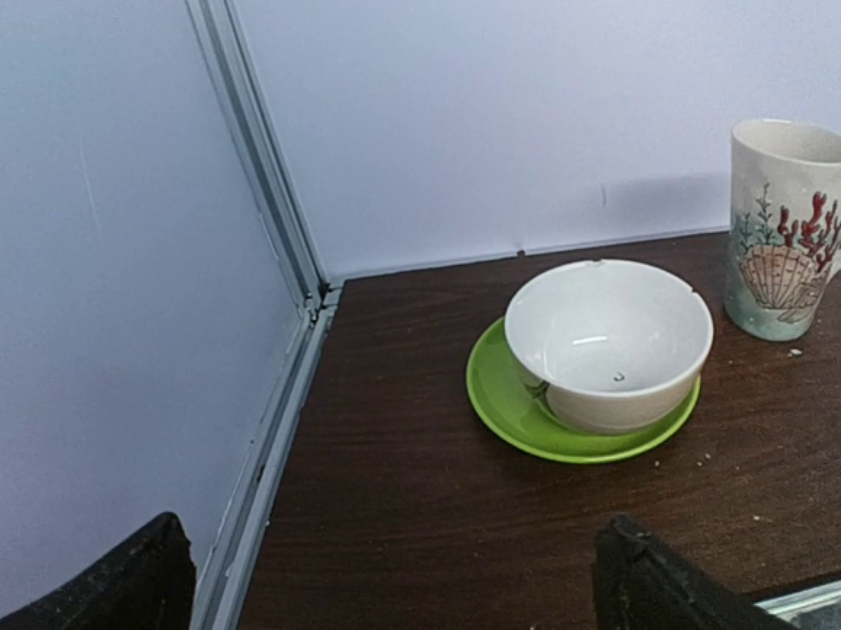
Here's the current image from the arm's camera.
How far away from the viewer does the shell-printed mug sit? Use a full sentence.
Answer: The shell-printed mug sits 9.1 inches from the camera.
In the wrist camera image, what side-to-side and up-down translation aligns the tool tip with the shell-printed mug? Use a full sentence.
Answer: Aiming the tool tip at the shell-printed mug without moving forward requires 9.5 inches to the right and 0.9 inches up.
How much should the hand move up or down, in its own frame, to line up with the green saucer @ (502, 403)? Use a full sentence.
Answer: The up/down offset of the green saucer @ (502, 403) from the tool axis, in the gripper's own frame, is 3.7 inches down.
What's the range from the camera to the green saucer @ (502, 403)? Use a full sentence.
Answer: From the viewpoint of this photo, the green saucer is 11.5 inches away.
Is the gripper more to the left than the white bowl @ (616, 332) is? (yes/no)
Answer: Yes.
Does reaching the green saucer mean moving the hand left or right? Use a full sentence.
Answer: Measured against the claw, the green saucer lies right.
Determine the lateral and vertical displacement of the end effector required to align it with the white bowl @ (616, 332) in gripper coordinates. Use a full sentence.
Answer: The alignment correction needed for the white bowl @ (616, 332) in the tool frame is 5.7 inches to the right and 2.1 inches down.
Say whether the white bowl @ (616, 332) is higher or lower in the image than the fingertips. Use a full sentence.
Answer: The white bowl @ (616, 332) is higher in the image.
